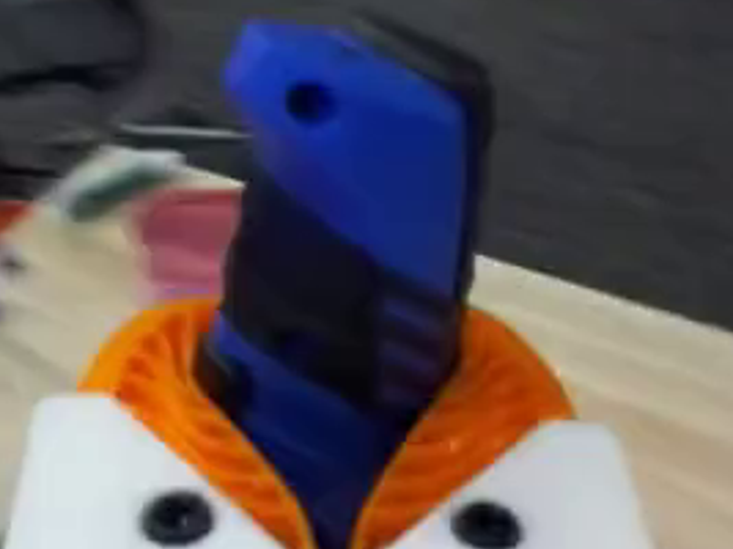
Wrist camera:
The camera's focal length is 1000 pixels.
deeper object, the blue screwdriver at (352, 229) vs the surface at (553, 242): The surface at (553, 242).
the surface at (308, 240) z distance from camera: 0.16m.
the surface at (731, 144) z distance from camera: 2.22m.
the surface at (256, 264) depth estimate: 0.16m.
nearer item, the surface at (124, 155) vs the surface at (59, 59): The surface at (124, 155).
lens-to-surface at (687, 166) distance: 2.20m.
